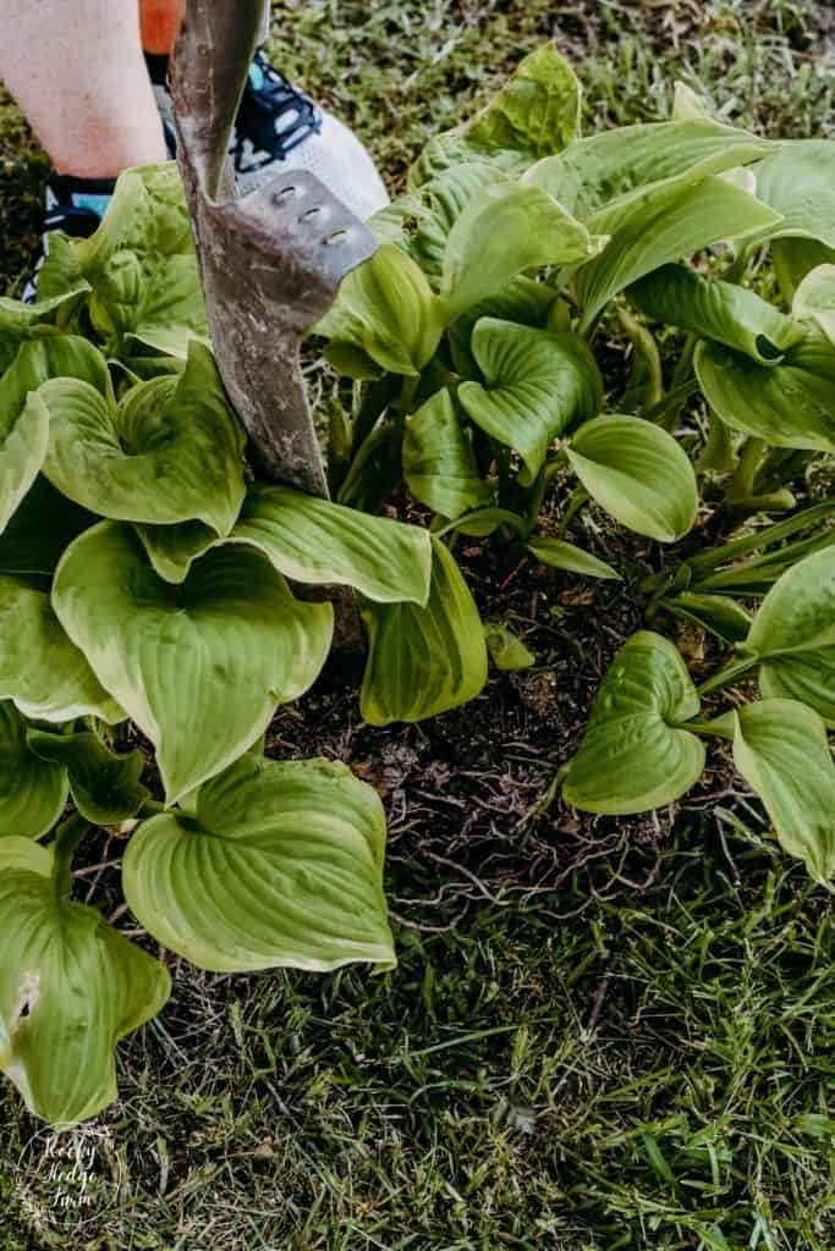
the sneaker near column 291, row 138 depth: 1.449 m
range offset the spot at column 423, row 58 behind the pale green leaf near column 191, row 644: 0.595 m
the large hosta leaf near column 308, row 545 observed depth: 1.079 m
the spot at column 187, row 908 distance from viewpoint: 1.071 m
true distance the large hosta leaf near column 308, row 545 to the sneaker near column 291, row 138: 0.501 m
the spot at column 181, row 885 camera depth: 1.081 m
